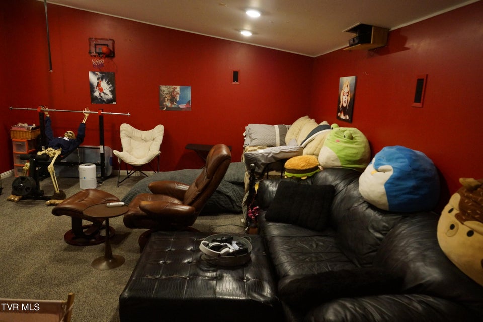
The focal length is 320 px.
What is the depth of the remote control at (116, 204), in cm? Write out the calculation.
Opposite edges: (106, 205), (124, 203)
Actual size across the view ≈ 16.6 cm
Size in pixels = sqrt((124 - 106)^2 + (205 - 203)^2) = 18 px
Depth = focal length * actual size / size in pixels = 320 * 16.6 / 18 = 295.1 cm
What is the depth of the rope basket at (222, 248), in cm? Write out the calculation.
Opposite edges: (198, 246), (251, 251)
Actual size across the view ≈ 34.6 cm
Size in pixels = sqrt((251 - 198)^2 + (251 - 246)^2) = 53 px
Depth = focal length * actual size / size in pixels = 320 * 34.6 / 53 = 208.9 cm
